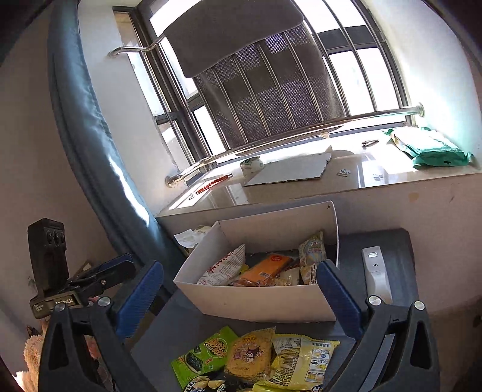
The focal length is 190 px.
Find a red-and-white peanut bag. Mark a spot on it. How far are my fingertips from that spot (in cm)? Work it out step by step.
Where the fingertips would meet: pixel (238, 259), depth ≈ 12.9 cm
Red-and-white peanut bag: pixel (224, 267), depth ≈ 39.7 cm
Forward = object depth - fingertip depth = 39.7 - 12.9 = 26.8 cm
Right of the fingertips ≈ -2.9 cm
Down from the fingertips ≈ 9.4 cm
Distance = √(forward² + right² + down²) = √(26.8² + (-2.9)² + 9.4²) = 28.5 cm
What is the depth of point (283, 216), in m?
0.40
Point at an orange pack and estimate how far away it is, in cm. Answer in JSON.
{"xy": [267, 268], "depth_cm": 37.5}
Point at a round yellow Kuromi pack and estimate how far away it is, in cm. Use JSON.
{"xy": [248, 356], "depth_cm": 21.5}
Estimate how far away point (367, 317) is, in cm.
5.5
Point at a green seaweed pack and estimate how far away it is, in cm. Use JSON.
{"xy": [208, 351], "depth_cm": 26.4}
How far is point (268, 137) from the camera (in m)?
0.82
